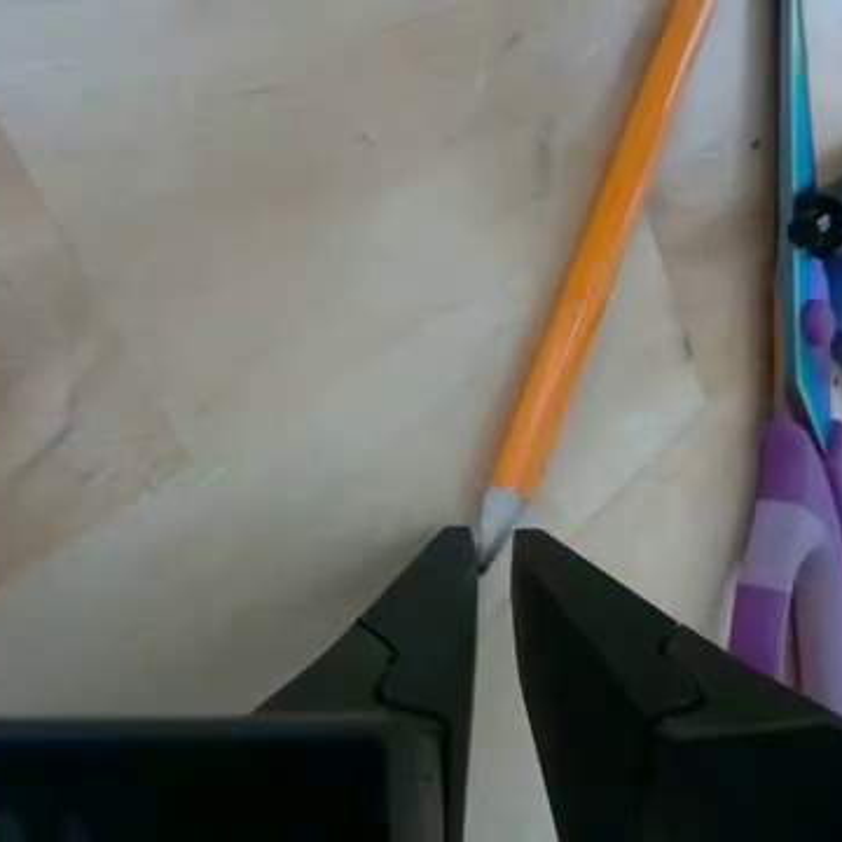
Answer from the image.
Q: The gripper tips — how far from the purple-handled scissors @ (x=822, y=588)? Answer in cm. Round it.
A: ~9 centimetres
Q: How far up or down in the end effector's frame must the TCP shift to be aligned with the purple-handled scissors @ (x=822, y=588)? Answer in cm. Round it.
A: down 3 centimetres
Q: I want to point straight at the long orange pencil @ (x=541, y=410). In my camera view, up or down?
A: up
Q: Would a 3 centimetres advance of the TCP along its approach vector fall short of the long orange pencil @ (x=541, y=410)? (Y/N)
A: N
